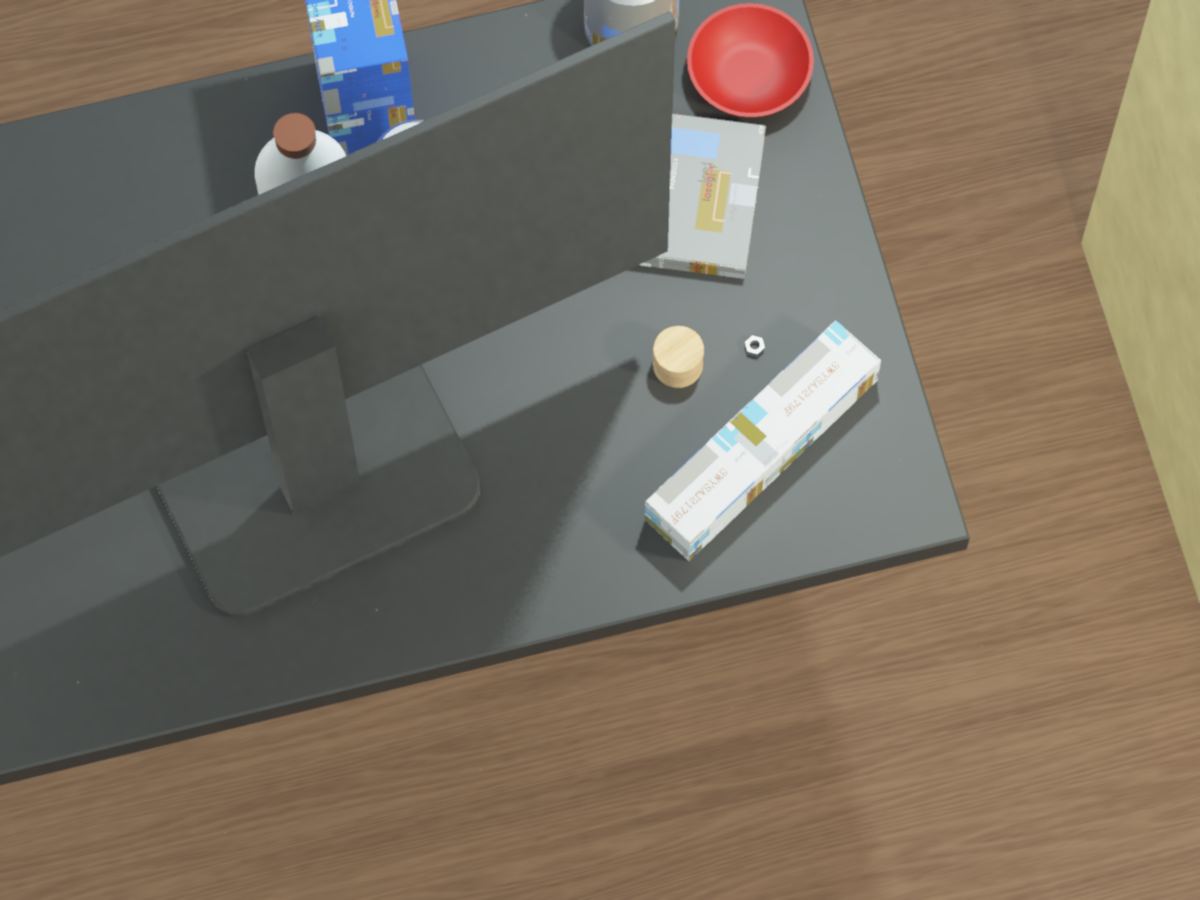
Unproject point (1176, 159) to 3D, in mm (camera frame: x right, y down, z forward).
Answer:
(510, -257, 3292)

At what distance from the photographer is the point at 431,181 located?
7.992 ft

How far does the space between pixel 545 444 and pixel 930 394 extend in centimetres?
95.0

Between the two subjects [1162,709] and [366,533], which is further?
[1162,709]

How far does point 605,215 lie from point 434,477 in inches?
10.96

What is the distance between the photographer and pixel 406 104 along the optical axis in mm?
2798

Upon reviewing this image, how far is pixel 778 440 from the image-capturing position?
2.761 m

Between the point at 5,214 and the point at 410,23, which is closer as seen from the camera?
the point at 5,214

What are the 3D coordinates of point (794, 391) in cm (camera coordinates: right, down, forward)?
(14.5, -4.4, 277.5)

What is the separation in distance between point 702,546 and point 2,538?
51.9 cm

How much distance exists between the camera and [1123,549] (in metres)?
3.620

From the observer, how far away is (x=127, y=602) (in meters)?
2.762

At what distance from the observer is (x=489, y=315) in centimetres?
268.4

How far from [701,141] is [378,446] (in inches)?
13.72

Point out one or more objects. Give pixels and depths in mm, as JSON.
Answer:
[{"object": "monitor", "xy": [330, 327], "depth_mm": 2569}, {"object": "bowl", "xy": [750, 60], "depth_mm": 2914}]

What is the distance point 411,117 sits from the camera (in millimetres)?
2820

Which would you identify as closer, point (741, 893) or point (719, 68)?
point (719, 68)

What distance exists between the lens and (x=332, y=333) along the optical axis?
2580 mm
